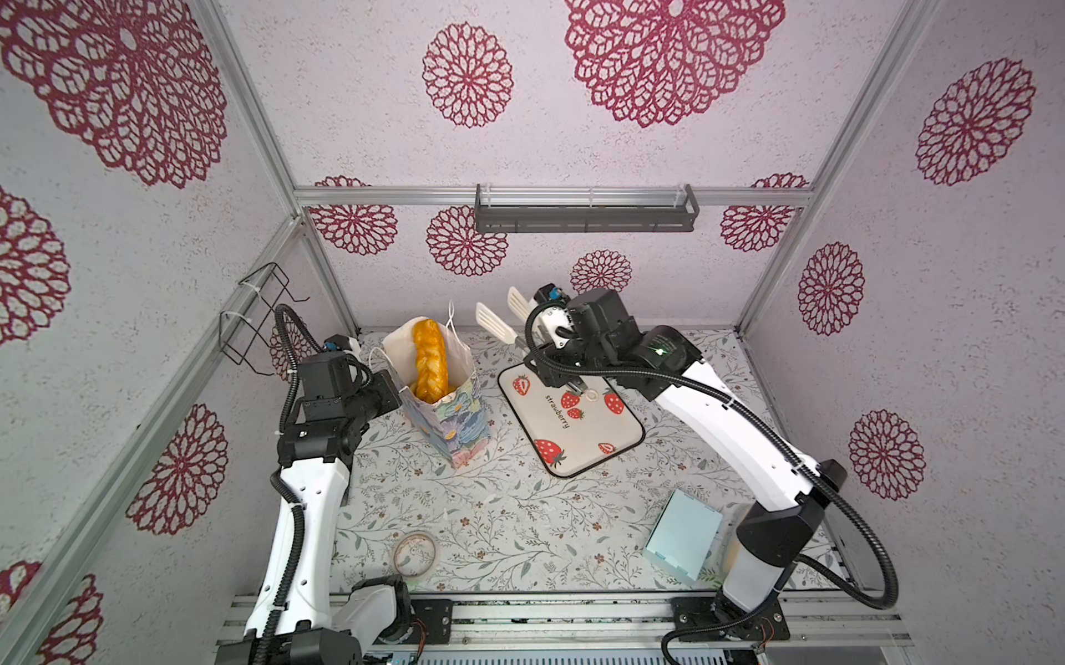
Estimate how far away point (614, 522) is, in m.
0.881
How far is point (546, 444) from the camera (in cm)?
99.3
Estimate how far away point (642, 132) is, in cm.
86.0
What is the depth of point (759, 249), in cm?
108.6
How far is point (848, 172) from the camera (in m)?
0.877
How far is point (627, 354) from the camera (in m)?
0.493
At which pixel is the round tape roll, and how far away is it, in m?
(414, 554), 0.836 m
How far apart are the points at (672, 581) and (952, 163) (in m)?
0.858
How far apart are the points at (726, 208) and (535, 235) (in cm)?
46.7
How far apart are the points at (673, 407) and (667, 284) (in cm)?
76.8
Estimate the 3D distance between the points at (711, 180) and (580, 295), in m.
0.622
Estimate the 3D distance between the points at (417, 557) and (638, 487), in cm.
49.4
